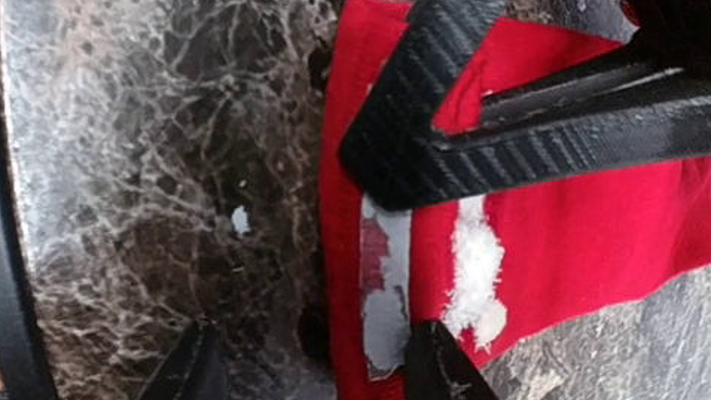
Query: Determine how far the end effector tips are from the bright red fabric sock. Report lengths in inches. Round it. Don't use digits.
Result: three inches
